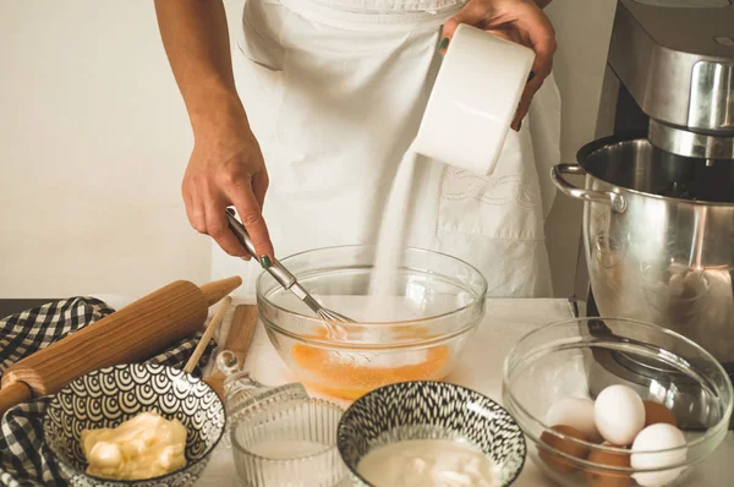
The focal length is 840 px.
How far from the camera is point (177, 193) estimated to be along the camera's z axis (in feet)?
5.74

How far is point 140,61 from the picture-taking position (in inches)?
63.7

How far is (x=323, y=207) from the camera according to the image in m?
1.34

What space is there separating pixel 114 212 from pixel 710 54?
132 centimetres

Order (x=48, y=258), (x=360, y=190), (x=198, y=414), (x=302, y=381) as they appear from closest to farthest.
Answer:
1. (x=198, y=414)
2. (x=302, y=381)
3. (x=360, y=190)
4. (x=48, y=258)

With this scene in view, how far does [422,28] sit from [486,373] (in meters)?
0.53

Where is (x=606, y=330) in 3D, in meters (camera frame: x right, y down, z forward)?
(0.25, 0.09, 0.87)

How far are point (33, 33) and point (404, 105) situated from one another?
2.58 feet

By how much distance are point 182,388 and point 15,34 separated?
3.61ft

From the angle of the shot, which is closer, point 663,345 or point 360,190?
point 663,345

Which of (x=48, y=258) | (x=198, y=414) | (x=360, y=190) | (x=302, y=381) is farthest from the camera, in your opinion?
(x=48, y=258)

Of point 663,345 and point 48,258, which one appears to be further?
point 48,258

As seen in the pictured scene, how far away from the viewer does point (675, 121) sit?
0.79 metres

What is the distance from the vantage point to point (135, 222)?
179cm

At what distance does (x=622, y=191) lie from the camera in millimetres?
794

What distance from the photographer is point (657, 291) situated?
0.82 metres

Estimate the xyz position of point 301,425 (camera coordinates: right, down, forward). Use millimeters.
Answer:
(-60, 166, 764)

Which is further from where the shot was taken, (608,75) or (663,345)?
(608,75)

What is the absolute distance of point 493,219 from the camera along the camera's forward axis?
1.34m

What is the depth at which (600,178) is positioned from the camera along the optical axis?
2.92 feet

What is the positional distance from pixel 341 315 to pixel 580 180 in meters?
0.87

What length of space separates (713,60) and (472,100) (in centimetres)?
22

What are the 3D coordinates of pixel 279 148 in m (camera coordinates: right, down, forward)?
(-0.14, -0.15, 1.31)
